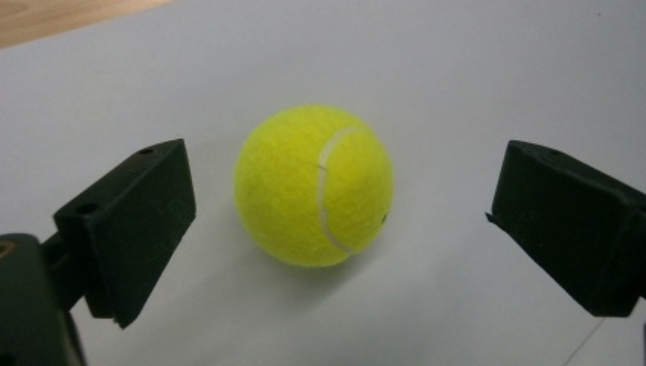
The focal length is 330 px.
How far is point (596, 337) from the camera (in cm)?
16.2
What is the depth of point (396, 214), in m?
0.172
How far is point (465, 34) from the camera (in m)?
0.247
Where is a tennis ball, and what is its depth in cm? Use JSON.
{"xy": [314, 185], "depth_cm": 10.9}
